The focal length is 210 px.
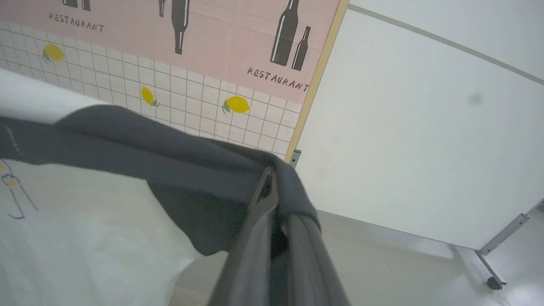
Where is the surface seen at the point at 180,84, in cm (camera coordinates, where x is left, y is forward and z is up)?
(26.9, 61.5, 19.9)

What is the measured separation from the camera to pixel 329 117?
31.02 inches

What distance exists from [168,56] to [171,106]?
0.145 meters

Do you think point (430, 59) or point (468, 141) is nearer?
point (430, 59)

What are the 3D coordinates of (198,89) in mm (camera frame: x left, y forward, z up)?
(215, 617, 186)

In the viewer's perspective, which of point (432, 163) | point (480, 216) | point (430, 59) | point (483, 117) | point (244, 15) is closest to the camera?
point (244, 15)

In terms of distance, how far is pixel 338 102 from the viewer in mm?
756

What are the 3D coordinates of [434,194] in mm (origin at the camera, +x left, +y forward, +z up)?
(-721, 909, -187)

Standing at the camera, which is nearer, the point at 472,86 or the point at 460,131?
the point at 472,86

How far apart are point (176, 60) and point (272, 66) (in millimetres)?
271

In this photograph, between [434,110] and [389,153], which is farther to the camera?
[389,153]

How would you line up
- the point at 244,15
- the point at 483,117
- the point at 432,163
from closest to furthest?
1. the point at 244,15
2. the point at 483,117
3. the point at 432,163

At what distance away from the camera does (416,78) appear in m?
0.677

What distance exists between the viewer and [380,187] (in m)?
0.919

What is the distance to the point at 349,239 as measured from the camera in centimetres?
103.8

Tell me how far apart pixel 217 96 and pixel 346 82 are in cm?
43.3

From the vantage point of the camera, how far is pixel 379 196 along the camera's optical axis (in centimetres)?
94.6

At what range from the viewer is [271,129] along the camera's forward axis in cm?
65.8

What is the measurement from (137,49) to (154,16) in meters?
0.108

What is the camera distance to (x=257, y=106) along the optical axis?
2.058 feet

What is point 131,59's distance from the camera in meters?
0.590

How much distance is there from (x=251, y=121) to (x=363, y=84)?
1.321ft

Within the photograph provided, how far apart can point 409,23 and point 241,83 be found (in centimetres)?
51.6
